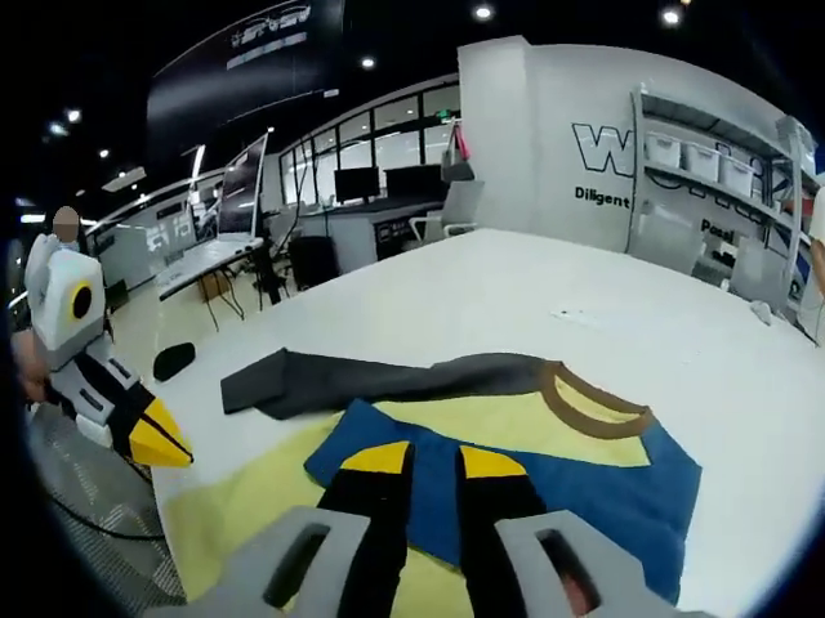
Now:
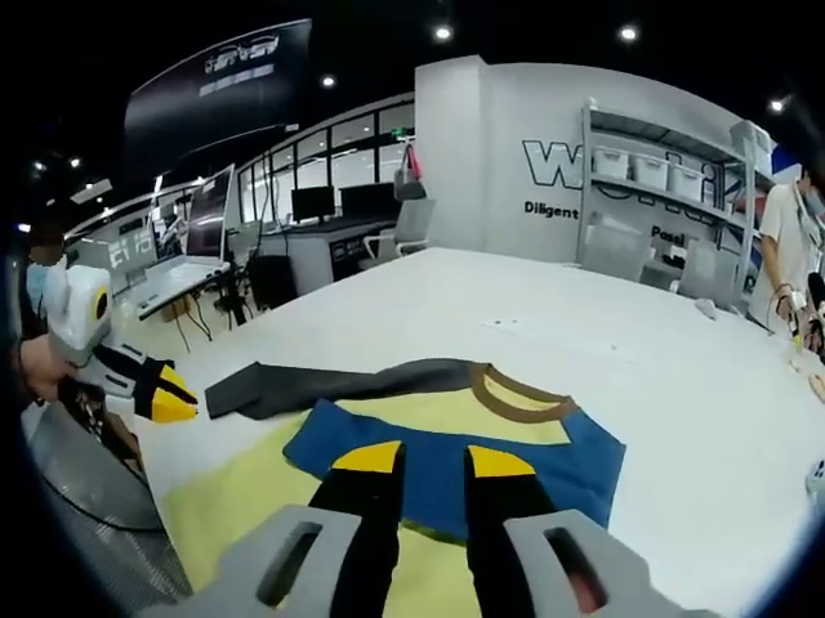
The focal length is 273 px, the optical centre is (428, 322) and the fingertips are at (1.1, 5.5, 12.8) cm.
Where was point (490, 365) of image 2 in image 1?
[561, 363]
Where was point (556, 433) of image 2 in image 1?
[635, 452]
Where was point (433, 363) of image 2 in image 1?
[496, 359]
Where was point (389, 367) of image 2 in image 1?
[444, 361]
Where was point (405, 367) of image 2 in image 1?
[463, 362]
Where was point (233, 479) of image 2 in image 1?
[244, 491]
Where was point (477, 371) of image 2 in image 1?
[547, 371]
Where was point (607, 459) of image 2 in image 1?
[684, 484]
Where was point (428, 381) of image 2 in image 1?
[490, 381]
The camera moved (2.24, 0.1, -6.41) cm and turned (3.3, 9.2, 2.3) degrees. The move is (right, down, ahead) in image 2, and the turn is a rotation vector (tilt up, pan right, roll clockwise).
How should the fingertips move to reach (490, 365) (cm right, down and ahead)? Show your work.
Match in image 1: (561, 363)
Lens distortion: too large to triangulate
Depth: about 36.8 cm
Right of the camera: about 8.5 cm
Down from the camera: about 5.9 cm
Offset = (right, down, depth) - fingertips = (8.5, 5.9, 36.8) - (1.1, 5.5, 12.8) = (7.4, 0.4, 24.0) cm
Between the fingers? no
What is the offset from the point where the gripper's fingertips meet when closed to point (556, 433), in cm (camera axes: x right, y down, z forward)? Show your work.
Match in image 1: (635, 452)
Lens distortion: too large to triangulate
Depth: about 25.6 cm
Right of the camera: about 13.8 cm
Down from the camera: about 12.0 cm
Offset = (right, down, depth) - fingertips = (13.8, 12.0, 25.6) - (1.1, 5.5, 12.8) = (12.7, 6.5, 12.8) cm
Between the fingers? no
